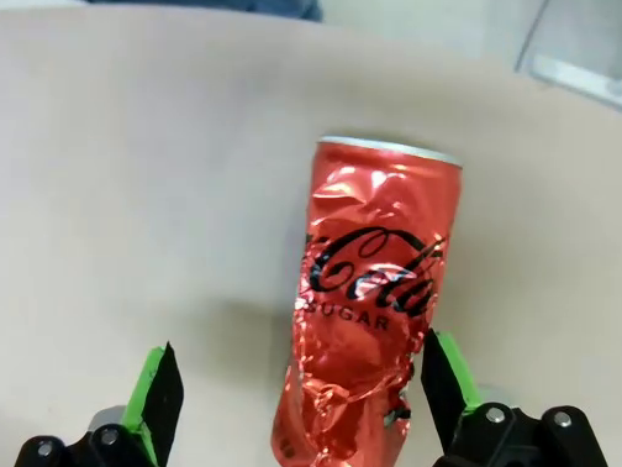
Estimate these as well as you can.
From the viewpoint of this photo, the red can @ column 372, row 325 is 136 mm away.
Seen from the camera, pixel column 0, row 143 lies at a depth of 181 mm.
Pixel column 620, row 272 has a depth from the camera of 174 mm.
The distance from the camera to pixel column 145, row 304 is 188 mm.
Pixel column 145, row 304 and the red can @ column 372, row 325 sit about 106 mm from each other.
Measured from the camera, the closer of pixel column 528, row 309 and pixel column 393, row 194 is pixel column 393, row 194.
